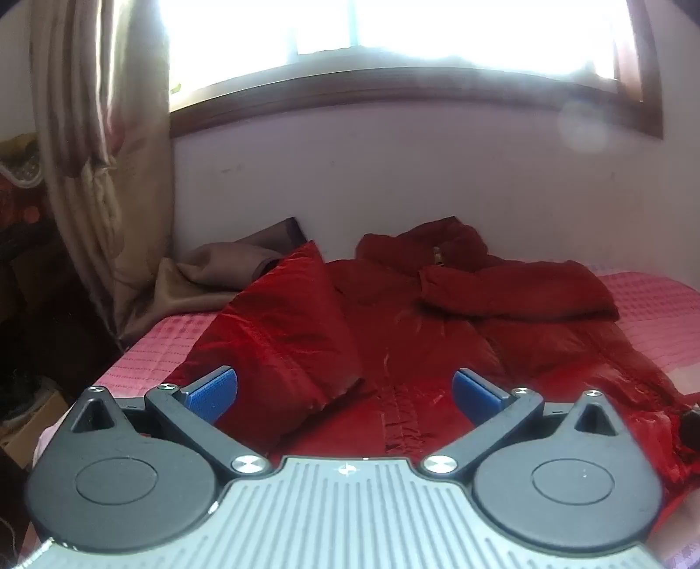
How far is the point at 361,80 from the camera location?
1.770 feet

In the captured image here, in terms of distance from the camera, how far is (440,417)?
0.276 meters

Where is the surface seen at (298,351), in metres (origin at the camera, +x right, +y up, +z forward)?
(-0.048, -0.054, 0.312)

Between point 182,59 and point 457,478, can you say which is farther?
point 182,59

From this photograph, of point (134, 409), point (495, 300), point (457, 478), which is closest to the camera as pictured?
point (457, 478)

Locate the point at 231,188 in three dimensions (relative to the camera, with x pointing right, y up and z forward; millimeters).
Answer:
(-266, 246, 693)

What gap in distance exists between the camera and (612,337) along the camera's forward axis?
338 millimetres

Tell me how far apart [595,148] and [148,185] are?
3.350 ft

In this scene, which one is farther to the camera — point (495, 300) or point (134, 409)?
point (495, 300)

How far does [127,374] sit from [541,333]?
591mm

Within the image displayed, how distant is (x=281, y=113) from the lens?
60.1 centimetres

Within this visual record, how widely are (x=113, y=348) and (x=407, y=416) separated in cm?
100.9

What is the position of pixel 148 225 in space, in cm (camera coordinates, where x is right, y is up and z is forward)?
(-48.1, 16.9, 67.4)

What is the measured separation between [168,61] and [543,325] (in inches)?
36.63

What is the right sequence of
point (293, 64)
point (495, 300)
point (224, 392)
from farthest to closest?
point (293, 64), point (495, 300), point (224, 392)

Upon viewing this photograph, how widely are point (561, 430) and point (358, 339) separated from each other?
34.8cm

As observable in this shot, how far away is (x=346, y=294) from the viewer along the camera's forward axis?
0.515 meters

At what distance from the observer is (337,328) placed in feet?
1.096

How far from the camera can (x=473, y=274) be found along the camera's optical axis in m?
0.490

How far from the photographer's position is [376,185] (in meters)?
0.638

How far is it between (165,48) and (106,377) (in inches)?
28.69

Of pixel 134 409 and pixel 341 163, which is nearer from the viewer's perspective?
pixel 134 409

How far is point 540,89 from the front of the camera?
0.472 m
